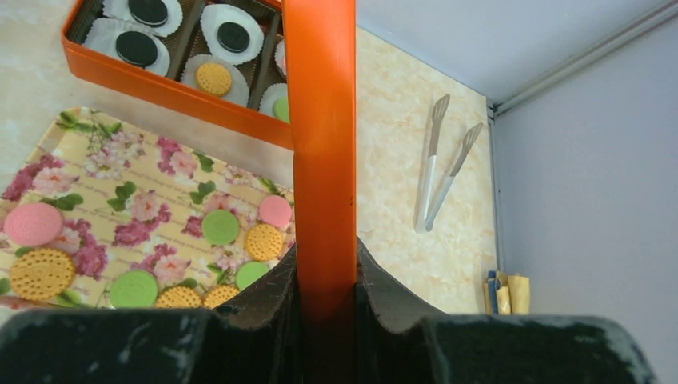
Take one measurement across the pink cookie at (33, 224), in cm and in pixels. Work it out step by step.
True size: about 4.3 cm
Endpoints: (33, 202), (33, 246)
Size in pixels = 246 - 202 = 44 px
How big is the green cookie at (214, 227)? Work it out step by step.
True size: about 4.4 cm
Endpoints: (201, 227), (239, 227)
Size in pixels = 239 - 201 = 38 px
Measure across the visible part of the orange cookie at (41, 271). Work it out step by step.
True size: about 4.8 cm
Endpoints: (34, 250), (50, 298)
Size in pixels = sqrt((50 - 34)^2 + (298 - 250)^2) = 51 px
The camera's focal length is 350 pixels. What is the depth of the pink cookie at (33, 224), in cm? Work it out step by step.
Depth = focal length * true size / size in pixels = 350 * 4.3 / 44 = 34.2 cm
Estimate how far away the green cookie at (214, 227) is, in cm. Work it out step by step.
Depth = focal length * true size / size in pixels = 350 * 4.4 / 38 = 40.5 cm
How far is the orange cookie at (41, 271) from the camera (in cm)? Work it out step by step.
Depth = focal length * true size / size in pixels = 350 * 4.8 / 51 = 32.9 cm
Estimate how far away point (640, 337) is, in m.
0.488
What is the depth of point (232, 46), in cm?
49.9
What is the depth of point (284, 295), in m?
0.084
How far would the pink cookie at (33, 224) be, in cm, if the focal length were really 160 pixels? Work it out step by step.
Depth = focal length * true size / size in pixels = 160 * 4.3 / 44 = 15.6 cm
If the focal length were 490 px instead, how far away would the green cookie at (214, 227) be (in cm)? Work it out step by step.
Depth = focal length * true size / size in pixels = 490 * 4.4 / 38 = 56.7 cm
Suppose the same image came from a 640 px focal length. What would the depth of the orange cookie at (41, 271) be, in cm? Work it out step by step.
Depth = focal length * true size / size in pixels = 640 * 4.8 / 51 = 60.2 cm
